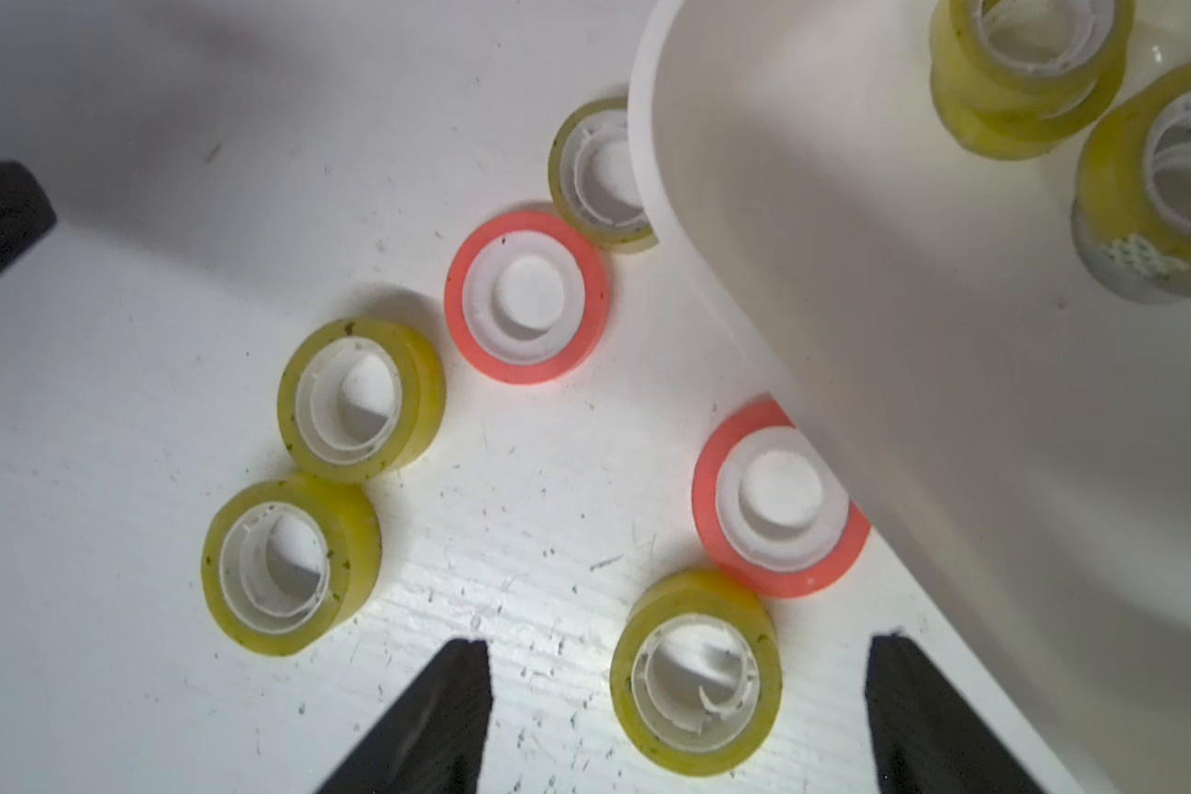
### To tow the tape roll at 693,667 over to the yellow tape at 341,451, which way should the robot drag it, right or left?
A: right B: left
B

### If a line-scan sensor read this frame column by column starting from the right edge, which would it capture first, the tape roll at 693,667 or the yellow tape at 341,451?
A: the tape roll B: the yellow tape
A

### In a Cartesian frame with y pointing up over the image, would subtracting the y of the yellow tape at 341,451 from the y of the tape roll at 693,667 give a positive or negative number?
A: negative B: positive
A

